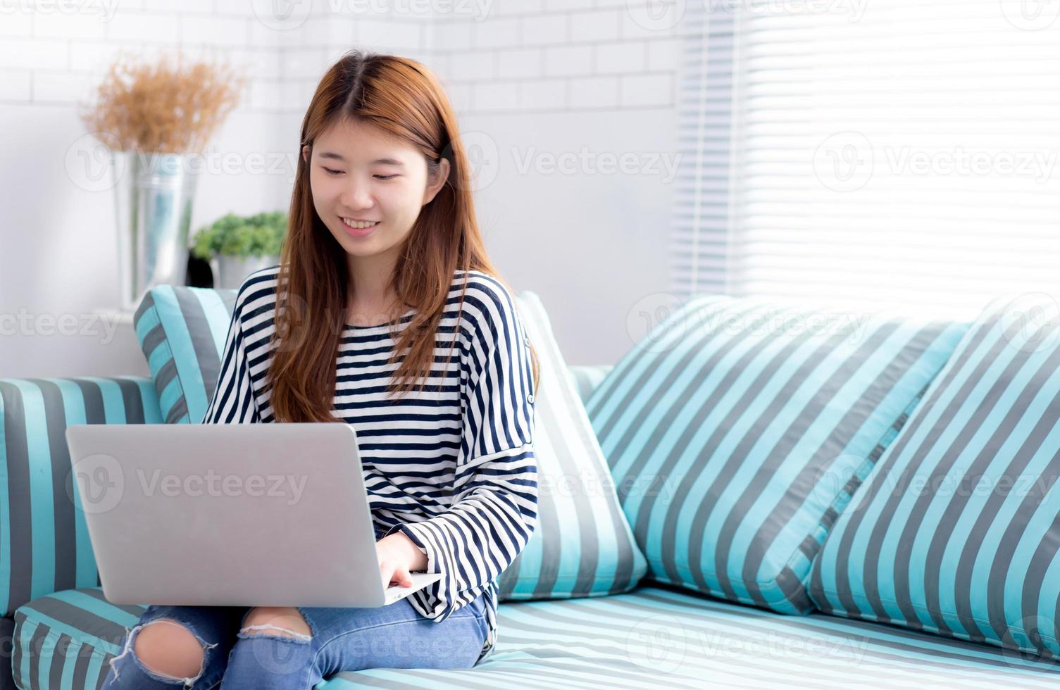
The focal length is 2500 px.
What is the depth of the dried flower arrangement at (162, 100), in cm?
473.6
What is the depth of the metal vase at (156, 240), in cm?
472.7
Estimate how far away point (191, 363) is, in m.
3.688
